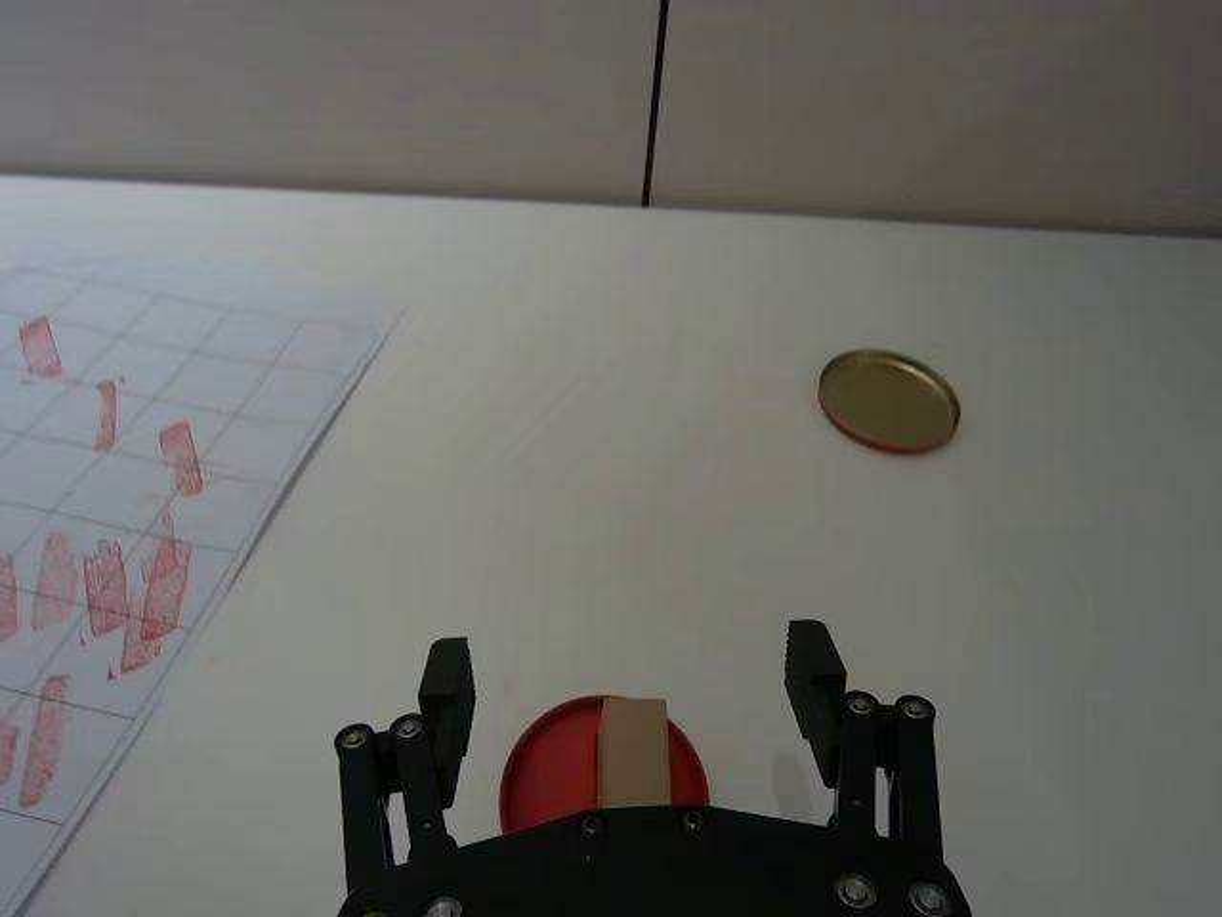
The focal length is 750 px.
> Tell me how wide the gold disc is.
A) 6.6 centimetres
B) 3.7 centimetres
A
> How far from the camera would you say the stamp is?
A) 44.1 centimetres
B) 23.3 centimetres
B
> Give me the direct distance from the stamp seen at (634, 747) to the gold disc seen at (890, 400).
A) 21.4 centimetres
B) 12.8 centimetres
A
